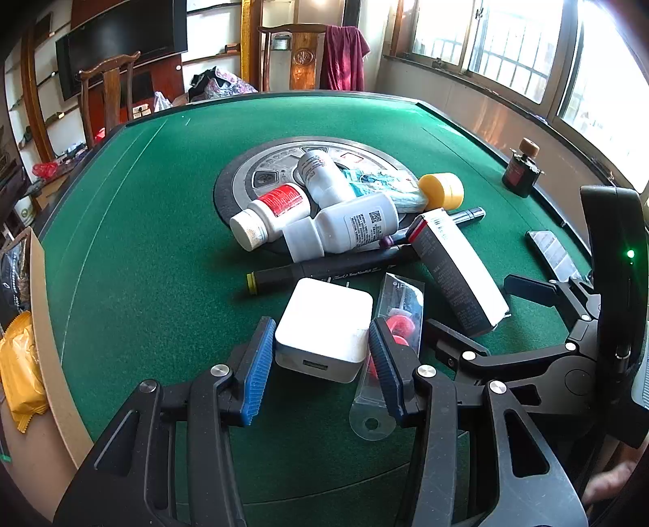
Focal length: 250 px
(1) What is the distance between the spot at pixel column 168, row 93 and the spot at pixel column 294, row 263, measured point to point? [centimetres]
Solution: Around 229.0 centimeters.
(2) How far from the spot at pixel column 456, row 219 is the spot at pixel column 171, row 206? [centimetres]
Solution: That's roughly 29.0 centimeters.
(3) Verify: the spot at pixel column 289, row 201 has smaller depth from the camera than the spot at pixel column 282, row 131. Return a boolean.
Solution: True
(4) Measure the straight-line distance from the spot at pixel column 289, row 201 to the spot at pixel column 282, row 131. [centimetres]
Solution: Roughly 23.7 centimeters.
